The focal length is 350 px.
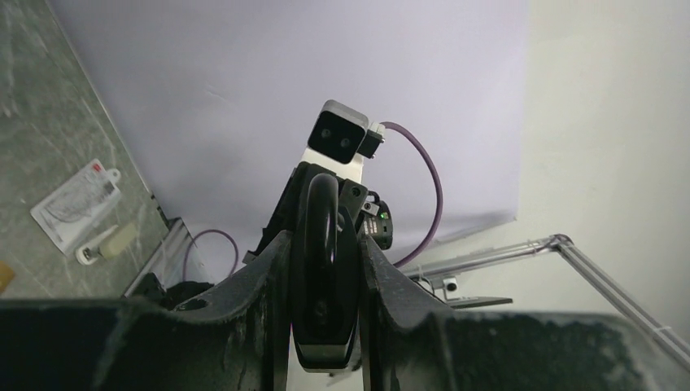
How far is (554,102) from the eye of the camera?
845 millimetres

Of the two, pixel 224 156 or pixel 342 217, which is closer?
pixel 342 217

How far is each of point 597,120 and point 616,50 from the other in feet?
0.55

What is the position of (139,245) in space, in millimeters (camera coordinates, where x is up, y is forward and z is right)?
(-93, 676, -396)

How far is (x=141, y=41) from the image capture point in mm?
672

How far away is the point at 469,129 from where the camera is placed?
0.83m

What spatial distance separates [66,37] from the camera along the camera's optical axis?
2.017ft

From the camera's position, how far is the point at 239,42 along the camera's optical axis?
0.68 metres

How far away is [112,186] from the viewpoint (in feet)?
2.08

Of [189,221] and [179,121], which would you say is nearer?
[179,121]

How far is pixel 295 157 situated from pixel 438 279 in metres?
0.49

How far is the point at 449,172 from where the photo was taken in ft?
2.88

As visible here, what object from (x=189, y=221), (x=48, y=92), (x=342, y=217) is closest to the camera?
(x=342, y=217)

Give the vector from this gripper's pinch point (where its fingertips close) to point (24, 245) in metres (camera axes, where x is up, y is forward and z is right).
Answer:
(-0.045, 0.304, -0.411)

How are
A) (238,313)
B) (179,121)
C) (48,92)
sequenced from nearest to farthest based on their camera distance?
(238,313) < (48,92) < (179,121)

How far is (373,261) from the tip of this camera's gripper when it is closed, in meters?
0.04

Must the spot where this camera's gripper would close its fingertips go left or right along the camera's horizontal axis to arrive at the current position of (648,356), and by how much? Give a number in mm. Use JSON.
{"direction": "right", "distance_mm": 34}

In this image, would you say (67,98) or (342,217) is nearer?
(342,217)

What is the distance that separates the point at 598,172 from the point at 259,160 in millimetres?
904

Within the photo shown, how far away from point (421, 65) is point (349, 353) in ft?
2.37

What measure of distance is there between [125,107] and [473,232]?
91.6cm

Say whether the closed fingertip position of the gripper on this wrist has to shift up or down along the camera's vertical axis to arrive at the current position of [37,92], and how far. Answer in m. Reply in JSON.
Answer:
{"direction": "up", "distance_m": 0.177}

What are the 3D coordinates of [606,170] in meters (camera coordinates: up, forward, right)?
(0.074, 0.956, 0.722)

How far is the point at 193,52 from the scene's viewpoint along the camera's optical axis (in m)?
0.69

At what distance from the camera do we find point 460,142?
33.08 inches

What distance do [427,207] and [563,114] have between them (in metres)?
0.40

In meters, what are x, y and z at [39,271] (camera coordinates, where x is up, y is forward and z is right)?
(-0.099, 0.465, -0.408)
